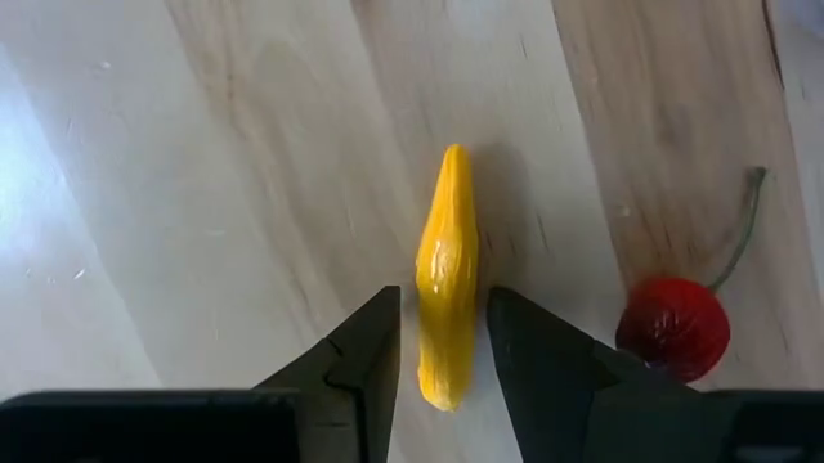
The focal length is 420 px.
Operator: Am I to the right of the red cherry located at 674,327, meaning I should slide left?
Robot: no
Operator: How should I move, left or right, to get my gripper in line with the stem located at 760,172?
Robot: right
